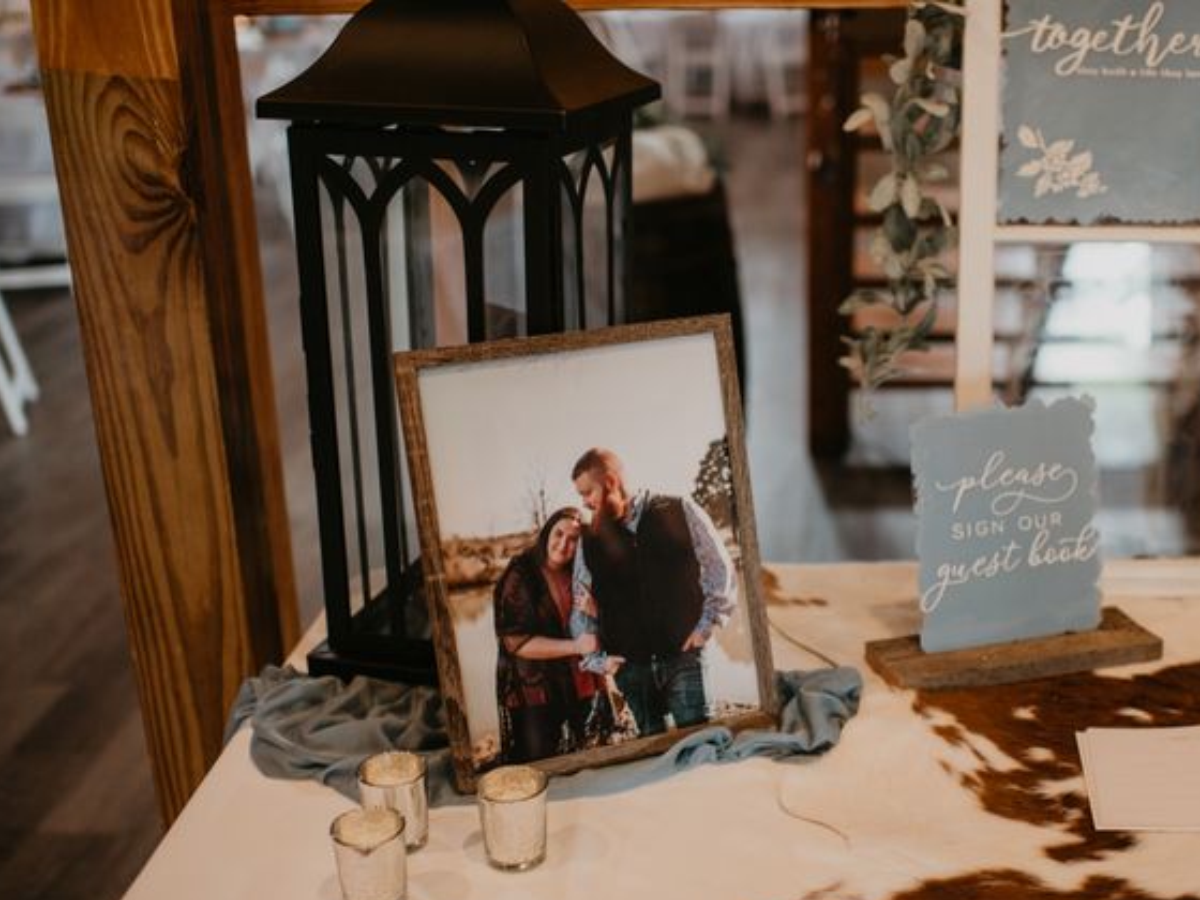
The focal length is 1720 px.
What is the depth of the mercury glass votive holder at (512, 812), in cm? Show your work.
Edges: (512, 764), (512, 871)
Actual size: about 7.5 cm
Apparent size = 871 - 764 = 107 px
Depth = focal length * actual size / apparent size = 1720 * 7.5 / 107 = 120.6 cm
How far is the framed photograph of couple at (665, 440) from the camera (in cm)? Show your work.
Edges: (558, 335), (621, 763)
Actual size: about 33.6 cm
Apparent size = sqrt((621 - 558)^2 + (763 - 335)^2) = 433 px
Depth = focal length * actual size / apparent size = 1720 * 33.6 / 433 = 133.5 cm
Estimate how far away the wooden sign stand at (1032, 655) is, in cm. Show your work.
Edges: (874, 670), (1153, 633)
Actual size: about 24.9 cm
Apparent size = sqrt((1153 - 874)^2 + (670 - 633)^2) = 281 px
Depth = focal length * actual size / apparent size = 1720 * 24.9 / 281 = 152.4 cm
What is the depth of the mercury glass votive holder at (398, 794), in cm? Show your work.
Edges: (410, 751), (410, 851)
Actual size: about 7.3 cm
Apparent size = 851 - 751 = 100 px
Depth = focal length * actual size / apparent size = 1720 * 7.3 / 100 = 125.6 cm
